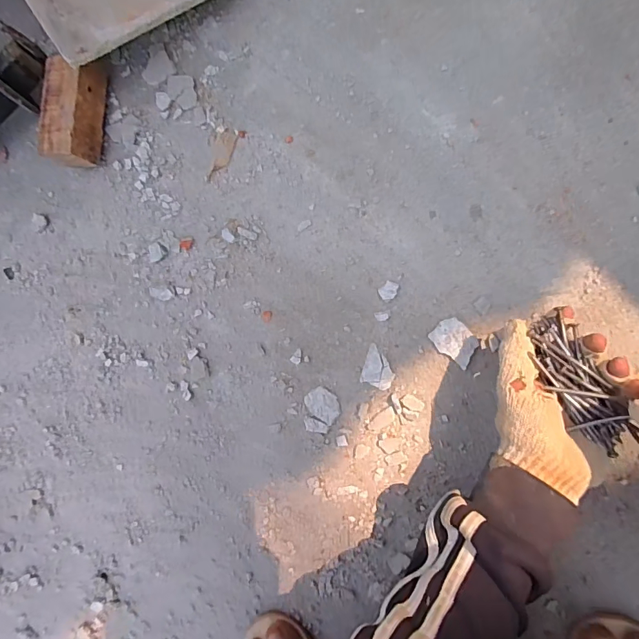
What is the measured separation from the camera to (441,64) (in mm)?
404

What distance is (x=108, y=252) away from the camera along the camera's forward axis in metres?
0.486

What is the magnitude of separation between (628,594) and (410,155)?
1.529 feet

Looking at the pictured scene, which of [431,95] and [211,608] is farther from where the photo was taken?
[211,608]

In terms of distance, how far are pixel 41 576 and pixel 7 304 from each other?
0.331 metres

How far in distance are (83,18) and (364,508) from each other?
0.549m

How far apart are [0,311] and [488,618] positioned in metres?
0.596

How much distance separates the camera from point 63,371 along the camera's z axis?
19.52 inches

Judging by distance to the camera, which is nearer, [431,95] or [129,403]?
[431,95]

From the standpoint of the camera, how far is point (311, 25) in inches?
16.71

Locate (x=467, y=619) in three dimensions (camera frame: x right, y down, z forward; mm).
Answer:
(102, 207, 289)

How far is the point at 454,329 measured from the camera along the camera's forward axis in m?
0.408

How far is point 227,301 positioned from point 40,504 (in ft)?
1.113

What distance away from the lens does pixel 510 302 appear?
15.97 inches

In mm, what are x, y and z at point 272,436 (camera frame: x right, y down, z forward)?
(-51, 127, 455)

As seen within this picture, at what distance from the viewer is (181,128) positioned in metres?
0.460

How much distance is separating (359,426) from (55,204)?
1.429ft

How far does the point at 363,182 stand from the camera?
425 mm

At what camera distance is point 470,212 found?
15.99 inches

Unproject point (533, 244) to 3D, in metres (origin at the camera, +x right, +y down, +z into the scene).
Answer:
(0.203, -0.072, 0.398)
